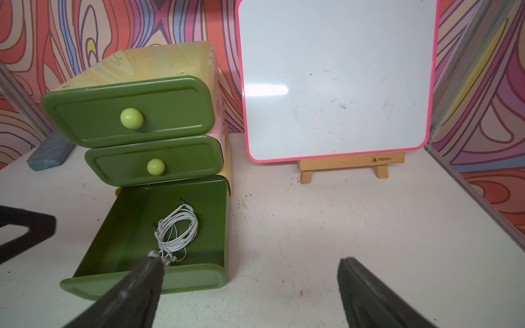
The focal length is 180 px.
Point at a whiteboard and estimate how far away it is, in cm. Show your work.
Pixel: (338, 59)
Edges: (241, 81), (432, 81)
Apparent size = 432 − 241 = 191 px
Real size ≈ 34.9 cm
Depth = focal length × real size / apparent size = 180 × 34.9 / 191 = 32.9 cm
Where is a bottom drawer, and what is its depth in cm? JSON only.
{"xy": [124, 239], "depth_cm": 31.9}
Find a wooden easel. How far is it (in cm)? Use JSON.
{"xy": [380, 160], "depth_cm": 35.9}
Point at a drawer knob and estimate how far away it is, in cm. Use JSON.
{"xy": [132, 119], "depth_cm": 23.2}
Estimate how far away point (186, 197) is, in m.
0.378
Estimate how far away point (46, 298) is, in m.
0.265
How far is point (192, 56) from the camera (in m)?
0.281
